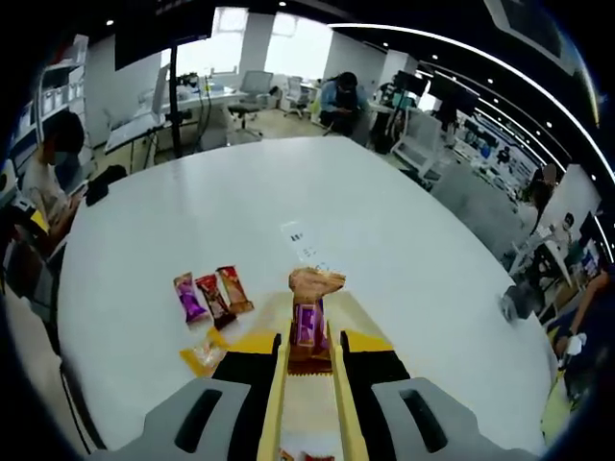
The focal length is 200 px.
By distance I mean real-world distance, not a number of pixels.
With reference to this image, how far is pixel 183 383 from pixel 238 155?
637 millimetres

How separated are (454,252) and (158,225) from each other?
0.756m

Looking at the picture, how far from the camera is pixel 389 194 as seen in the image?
1.986 feet

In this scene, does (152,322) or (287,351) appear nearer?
(287,351)

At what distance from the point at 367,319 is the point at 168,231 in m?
0.406

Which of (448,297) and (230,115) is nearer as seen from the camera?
(448,297)

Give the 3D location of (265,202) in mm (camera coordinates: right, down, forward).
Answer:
(-106, -80, 460)

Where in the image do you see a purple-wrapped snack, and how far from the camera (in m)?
(308, 325), 0.119 m

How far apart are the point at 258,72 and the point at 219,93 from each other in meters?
0.888

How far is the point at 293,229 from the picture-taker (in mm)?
417

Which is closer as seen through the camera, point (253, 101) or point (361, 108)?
point (361, 108)

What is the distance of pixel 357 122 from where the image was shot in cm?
194.7

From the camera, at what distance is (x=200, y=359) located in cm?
20.2

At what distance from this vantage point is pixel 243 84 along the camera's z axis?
2.075m

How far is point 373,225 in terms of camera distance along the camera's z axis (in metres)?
0.478

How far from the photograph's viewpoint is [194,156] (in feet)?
1.870

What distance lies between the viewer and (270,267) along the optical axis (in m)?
0.344

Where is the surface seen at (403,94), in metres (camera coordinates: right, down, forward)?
(1.627, -2.516, 2.674)
